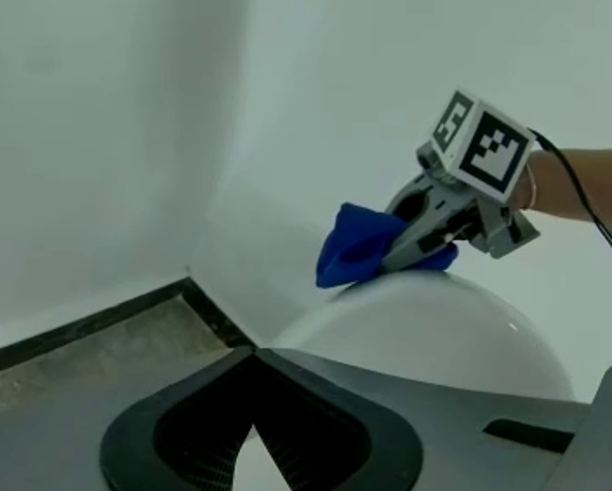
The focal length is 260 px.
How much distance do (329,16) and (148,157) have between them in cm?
49.9

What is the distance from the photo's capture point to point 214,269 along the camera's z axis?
0.738 meters

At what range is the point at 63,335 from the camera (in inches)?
16.56

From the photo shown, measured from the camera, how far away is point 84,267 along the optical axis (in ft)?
1.316

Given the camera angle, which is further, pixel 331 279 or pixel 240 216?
pixel 240 216

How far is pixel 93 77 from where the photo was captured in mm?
221

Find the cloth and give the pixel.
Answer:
(365,248)

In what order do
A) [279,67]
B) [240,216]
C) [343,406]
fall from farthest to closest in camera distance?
[240,216]
[279,67]
[343,406]

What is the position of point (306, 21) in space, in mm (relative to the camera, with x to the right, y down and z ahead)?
(26, -501, 480)

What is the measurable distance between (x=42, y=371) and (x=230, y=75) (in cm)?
75.7

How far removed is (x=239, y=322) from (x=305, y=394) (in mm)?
714

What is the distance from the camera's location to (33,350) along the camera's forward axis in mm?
359

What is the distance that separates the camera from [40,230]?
27.5 cm

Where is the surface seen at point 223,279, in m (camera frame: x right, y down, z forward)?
(-0.236, 0.102, 0.734)

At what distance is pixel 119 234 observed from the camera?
1.441 feet

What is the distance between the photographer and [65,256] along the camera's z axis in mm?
346

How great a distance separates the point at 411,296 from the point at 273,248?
0.442 metres

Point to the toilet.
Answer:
(432,343)

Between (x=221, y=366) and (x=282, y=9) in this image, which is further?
(x=282, y=9)
